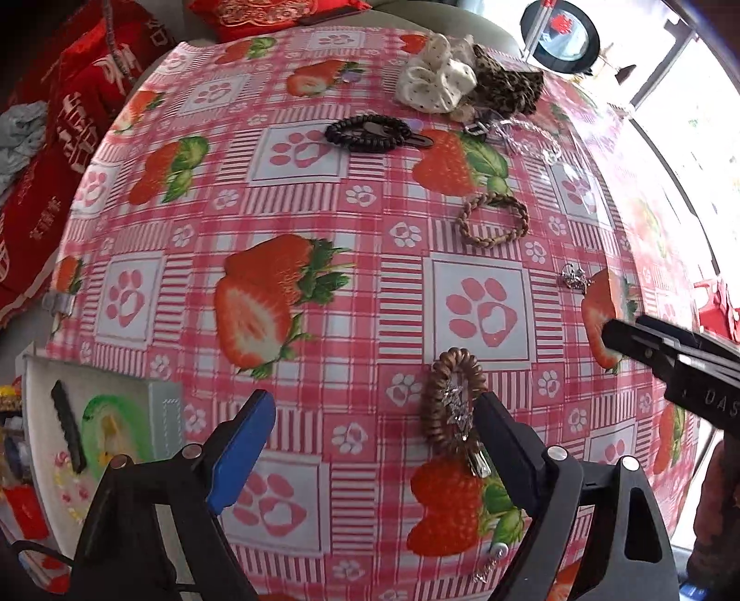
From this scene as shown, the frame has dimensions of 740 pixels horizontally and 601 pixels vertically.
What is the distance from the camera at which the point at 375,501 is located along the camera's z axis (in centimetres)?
13.8

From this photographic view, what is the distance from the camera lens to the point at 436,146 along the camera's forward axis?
0.20 metres

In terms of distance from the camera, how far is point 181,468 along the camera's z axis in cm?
6.1

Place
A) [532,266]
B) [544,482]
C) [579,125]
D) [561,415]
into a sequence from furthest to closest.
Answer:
[579,125], [532,266], [561,415], [544,482]

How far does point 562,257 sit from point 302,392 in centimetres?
20.5

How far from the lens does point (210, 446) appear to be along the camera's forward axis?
2.86 inches

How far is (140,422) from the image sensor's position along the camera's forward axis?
10.7cm

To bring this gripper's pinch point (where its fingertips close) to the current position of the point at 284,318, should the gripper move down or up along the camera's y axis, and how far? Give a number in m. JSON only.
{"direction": "up", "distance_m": 0.034}

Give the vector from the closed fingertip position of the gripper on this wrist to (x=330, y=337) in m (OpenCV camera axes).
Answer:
(-0.023, -0.023, 0.026)

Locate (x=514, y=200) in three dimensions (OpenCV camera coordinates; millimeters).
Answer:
(105, -86, 181)

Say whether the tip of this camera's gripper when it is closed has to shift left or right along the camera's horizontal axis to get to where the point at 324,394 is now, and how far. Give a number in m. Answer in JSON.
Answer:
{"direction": "left", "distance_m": 0.026}

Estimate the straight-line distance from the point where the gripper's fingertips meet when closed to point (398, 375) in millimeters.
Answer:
28

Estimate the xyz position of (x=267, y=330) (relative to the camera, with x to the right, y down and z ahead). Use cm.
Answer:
(-6.1, 0.8, 15.6)

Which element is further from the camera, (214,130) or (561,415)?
(214,130)

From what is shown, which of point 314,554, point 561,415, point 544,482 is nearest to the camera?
point 544,482

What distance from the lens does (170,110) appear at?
20.1 centimetres

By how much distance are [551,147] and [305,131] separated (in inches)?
9.35

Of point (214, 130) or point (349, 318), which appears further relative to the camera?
point (214, 130)

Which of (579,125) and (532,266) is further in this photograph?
(579,125)

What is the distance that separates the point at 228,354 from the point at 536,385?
7.50 inches

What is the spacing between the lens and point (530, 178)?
7.72 inches

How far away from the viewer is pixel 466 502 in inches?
5.48

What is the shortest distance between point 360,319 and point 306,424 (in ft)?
0.22

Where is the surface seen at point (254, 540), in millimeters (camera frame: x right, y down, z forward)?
(-74, 139, 125)

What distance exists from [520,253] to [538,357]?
0.07 meters

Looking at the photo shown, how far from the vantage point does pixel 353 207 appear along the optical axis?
17.5 centimetres

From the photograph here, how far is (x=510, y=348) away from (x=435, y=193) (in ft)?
0.38
